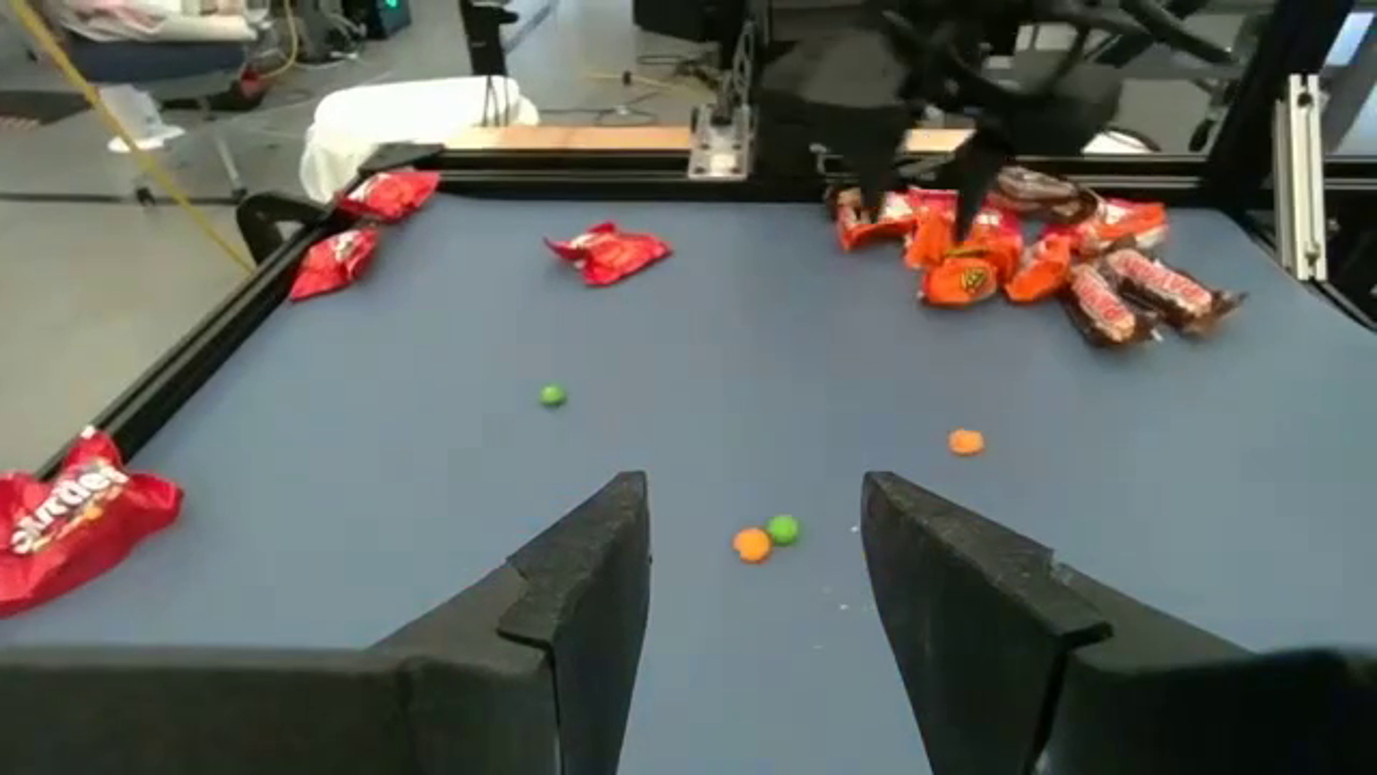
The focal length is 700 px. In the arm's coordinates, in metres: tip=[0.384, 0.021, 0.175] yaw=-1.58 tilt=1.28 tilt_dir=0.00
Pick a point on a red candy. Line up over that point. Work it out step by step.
Red candy: pixel (82, 517)
Where the gripper would land: below the picture
Error right in the picture ~ -0.291 m
Error up in the picture ~ 0.139 m
Picture right, in the arm's axes = (cos(yaw), sin(yaw)) = (cos(-1.58), sin(-1.58)) = (-0.009, -1.000)
Picture up, in the arm's axes = (-sin(yaw), cos(yaw)) = (1.000, -0.009)
Move = error right * picture right + error up * picture up = -0.291 * (-0.009, -1.000) + 0.139 * (1.000, -0.009) = (0.142, 0.290) m
New position = tip + move = (0.384, 0.021) + (0.142, 0.290) = (0.526, 0.311) m
Distance to move = sqrt(0.142**2 + 0.290**2) = 0.323 m
Lined up before moving (within 0.02 m)? 0.323 >= 0.02, so no
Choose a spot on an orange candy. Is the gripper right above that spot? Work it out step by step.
Orange candy: pixel (754, 539)
Where the gripper would land: below the picture
Error right in the picture ~ 0.013 m
Error up in the picture ~ 0.143 m
Picture right, in the arm's axes = (cos(yaw), sin(yaw)) = (cos(-1.58), sin(-1.58)) = (-0.009, -1.000)
Picture up, in the arm's axes = (-sin(yaw), cos(yaw)) = (1.000, -0.009)
Move = error right * picture right + error up * picture up = 0.013 * (-0.009, -1.000) + 0.143 * (1.000, -0.009) = (0.143, -0.014) m
New position = tip + move = (0.384, 0.021) + (0.143, -0.014) = (0.527, 0.007) m
Distance to move = sqrt(0.143**2 + (-0.014)**2) = 0.144 m
Lined up (within 0.02 m)? 0.144 >= 0.02, so no
